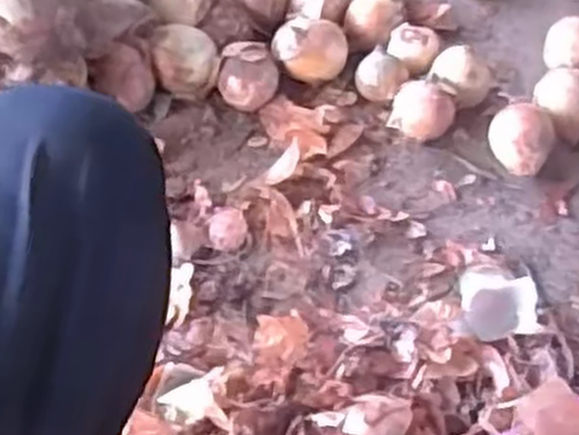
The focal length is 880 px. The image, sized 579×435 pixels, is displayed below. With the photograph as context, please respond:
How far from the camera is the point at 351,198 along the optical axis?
0.85m

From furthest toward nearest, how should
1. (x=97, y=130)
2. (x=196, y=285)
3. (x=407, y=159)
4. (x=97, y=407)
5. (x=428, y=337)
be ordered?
(x=407, y=159) > (x=196, y=285) > (x=428, y=337) > (x=97, y=407) > (x=97, y=130)

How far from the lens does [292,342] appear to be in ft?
2.35

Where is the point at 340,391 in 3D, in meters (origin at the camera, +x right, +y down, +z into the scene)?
(0.040, 0.137, 0.684)

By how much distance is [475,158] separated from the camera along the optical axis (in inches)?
35.84

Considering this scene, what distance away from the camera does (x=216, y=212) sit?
86.2cm

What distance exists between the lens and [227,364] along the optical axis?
0.71 meters

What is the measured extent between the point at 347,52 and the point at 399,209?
0.636 feet

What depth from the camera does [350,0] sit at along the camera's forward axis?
3.285ft

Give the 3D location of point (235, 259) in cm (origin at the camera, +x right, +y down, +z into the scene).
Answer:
(-4.9, 4.0, 83.1)

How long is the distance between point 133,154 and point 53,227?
5.5 cm

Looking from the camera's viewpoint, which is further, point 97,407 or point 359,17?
point 359,17

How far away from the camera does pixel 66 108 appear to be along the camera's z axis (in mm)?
445

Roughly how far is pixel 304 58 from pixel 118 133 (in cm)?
51.7

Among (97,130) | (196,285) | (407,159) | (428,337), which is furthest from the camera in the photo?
(407,159)

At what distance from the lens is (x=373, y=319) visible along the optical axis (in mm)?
763

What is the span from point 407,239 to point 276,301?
14.1 centimetres

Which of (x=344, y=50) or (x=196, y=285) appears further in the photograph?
(x=344, y=50)

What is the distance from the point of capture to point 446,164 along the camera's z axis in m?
0.90

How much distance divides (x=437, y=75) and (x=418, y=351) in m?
0.32

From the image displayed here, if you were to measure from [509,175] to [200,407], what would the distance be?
404 mm

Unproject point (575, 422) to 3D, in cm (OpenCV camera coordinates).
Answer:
(13.4, 9.6, 39.9)

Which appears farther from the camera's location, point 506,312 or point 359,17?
point 359,17
